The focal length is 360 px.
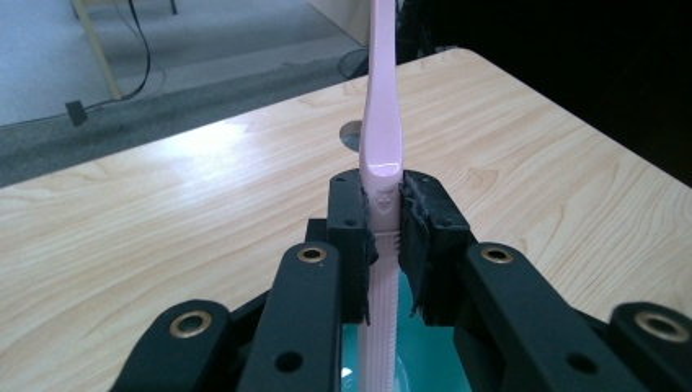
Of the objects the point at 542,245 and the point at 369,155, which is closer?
the point at 369,155

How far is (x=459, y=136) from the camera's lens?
372 millimetres

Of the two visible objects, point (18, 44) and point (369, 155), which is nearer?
point (369, 155)

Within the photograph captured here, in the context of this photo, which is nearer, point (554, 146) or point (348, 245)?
point (348, 245)

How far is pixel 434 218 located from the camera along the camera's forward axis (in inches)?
3.11

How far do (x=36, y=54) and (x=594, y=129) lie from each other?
174.1 centimetres

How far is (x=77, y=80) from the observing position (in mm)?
1236

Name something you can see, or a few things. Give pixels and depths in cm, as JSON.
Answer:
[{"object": "pale pink toothbrush", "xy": [381, 139], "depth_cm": 9.1}]

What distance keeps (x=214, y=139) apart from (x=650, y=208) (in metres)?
0.42

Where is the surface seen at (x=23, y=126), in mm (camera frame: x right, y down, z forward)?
(-982, -212, 1071)

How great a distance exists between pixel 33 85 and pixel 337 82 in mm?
1061

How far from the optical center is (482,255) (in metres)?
0.07

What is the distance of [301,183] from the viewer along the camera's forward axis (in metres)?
0.30

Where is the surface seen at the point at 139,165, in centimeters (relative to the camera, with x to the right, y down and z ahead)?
(-16.7, -2.5, 28.4)

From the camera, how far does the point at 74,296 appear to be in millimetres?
213

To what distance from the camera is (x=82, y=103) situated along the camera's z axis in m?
1.17

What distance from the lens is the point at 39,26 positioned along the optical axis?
1.42 metres

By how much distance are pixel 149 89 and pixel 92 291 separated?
4.158 ft
